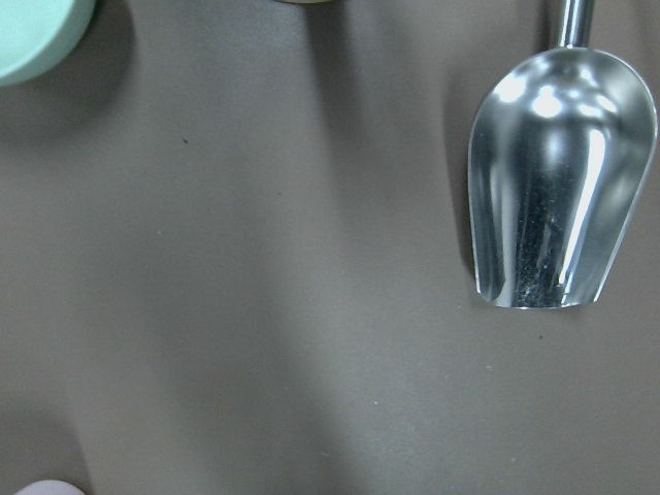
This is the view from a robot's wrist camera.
Am I right that the spot at x=522, y=477 is closer to the camera than the metal scoop @ x=562, y=186, or not? Reply YES or NO. NO.
If I'm looking through this camera, how far away is the spot at x=62, y=367 (metres)? Roughly is fine. Number only. 0.31
camera to the spot at x=54, y=36 distance pls
[metres] Roughly is fine. Number only. 0.26
How far does the spot at x=317, y=444 lie from the point of view of this shot (metres)? Roughly is fine. Number only. 0.32
I need the actual distance from the metal scoop @ x=562, y=186 to the spot at x=54, y=36, not the on-screen one. [metres] Roughly is fine. Number only. 0.30
What is the Euclidean distance between the spot at x=522, y=477 and the spot at x=80, y=130 (metres)? Roughly is fine. Number only. 0.36
